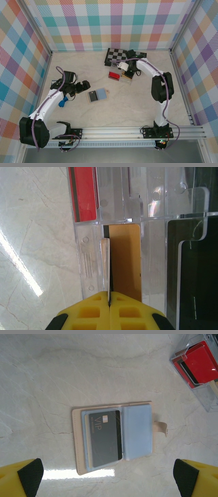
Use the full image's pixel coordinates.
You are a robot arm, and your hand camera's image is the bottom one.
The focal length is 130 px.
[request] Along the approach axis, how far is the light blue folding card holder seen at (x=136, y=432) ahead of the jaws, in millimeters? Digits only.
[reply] 135
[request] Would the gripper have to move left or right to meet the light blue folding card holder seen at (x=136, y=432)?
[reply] right
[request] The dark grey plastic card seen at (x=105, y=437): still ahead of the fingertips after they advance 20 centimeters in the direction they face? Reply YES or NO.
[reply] NO
